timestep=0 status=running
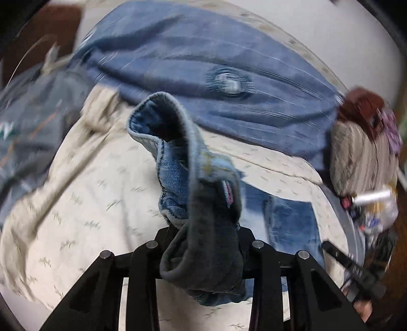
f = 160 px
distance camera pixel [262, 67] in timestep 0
Approximately 16.3 inches.
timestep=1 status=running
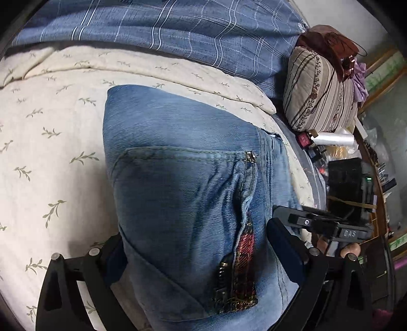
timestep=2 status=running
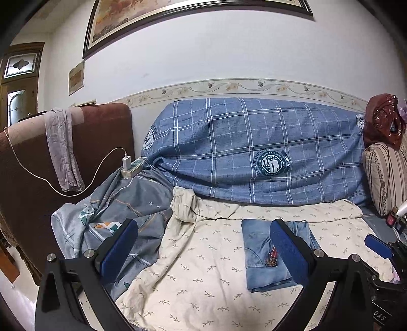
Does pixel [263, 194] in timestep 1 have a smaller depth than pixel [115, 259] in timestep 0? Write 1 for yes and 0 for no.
0
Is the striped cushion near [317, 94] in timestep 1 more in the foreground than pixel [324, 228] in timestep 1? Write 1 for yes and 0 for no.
0
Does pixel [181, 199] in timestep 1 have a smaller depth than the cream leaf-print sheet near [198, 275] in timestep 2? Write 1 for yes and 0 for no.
1
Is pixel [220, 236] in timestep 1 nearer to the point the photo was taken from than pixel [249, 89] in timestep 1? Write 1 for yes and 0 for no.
1
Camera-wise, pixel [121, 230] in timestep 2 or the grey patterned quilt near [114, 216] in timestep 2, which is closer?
Pixel [121, 230] in timestep 2.
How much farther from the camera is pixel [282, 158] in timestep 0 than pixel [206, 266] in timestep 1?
15.9 inches.
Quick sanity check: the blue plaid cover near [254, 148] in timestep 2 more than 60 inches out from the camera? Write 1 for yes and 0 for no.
0
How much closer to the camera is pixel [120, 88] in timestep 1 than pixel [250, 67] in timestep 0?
12.7 inches.
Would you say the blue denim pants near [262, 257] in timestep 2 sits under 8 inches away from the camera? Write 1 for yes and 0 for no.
0
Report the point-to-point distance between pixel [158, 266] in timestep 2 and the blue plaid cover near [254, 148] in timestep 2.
Approximately 21.8 inches.
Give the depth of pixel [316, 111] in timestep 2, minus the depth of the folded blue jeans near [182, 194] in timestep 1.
18.3 inches.
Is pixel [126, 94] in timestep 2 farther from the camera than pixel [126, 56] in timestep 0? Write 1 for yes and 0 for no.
1
